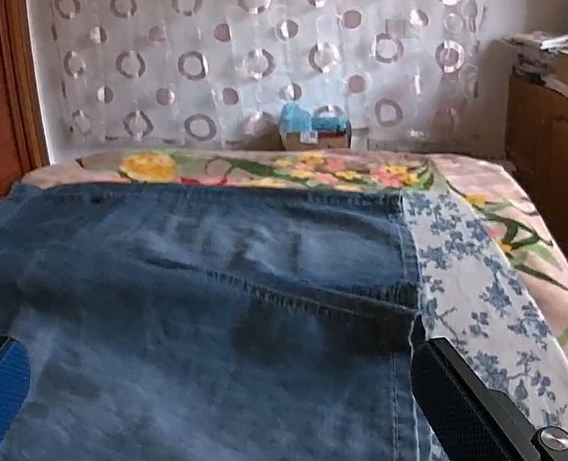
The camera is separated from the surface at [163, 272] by 13cm.
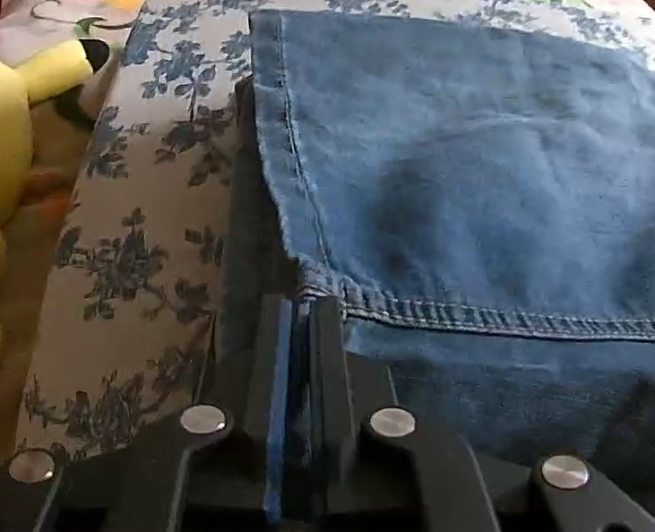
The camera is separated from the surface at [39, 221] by 49cm.
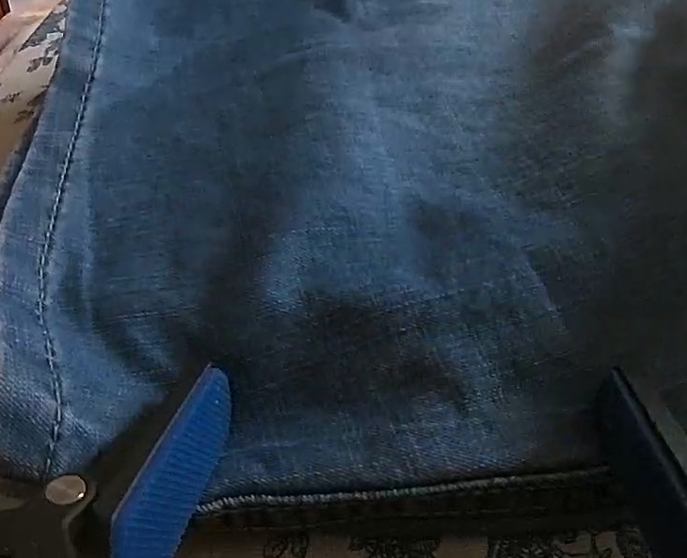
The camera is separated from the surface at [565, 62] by 17cm.
